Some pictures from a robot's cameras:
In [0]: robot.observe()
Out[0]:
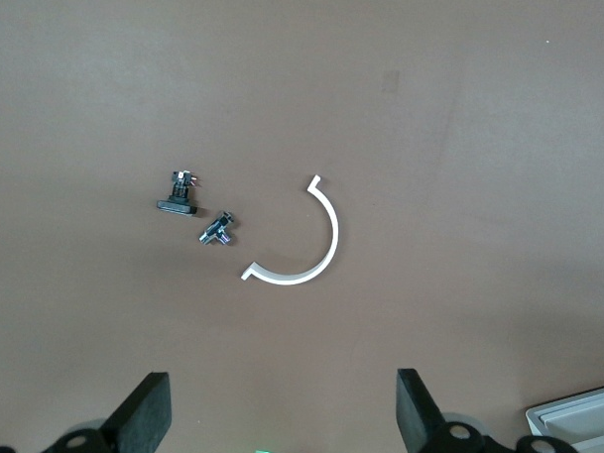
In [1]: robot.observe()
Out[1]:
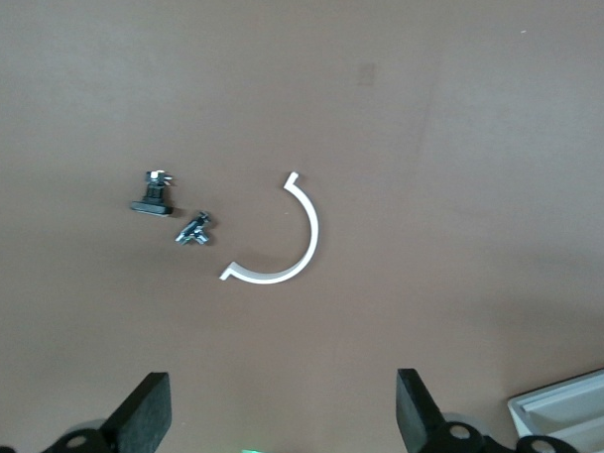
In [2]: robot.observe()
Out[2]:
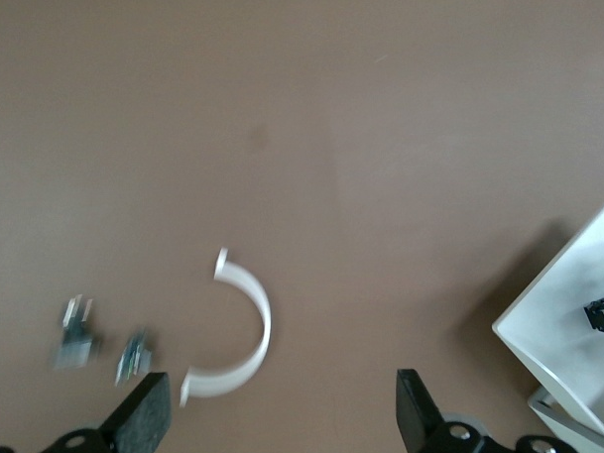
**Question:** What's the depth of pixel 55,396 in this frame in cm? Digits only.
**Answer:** 49.7

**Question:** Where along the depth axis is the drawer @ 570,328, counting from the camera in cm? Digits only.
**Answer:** 55.6

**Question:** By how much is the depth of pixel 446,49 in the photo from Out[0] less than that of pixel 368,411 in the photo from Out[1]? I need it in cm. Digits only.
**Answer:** 10.9

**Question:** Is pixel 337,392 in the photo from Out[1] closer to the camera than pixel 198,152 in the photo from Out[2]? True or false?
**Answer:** False.

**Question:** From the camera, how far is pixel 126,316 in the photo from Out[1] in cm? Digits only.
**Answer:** 62.2

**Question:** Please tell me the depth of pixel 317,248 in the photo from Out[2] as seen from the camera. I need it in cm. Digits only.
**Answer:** 54.2

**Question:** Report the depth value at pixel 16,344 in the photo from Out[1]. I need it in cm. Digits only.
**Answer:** 64.3

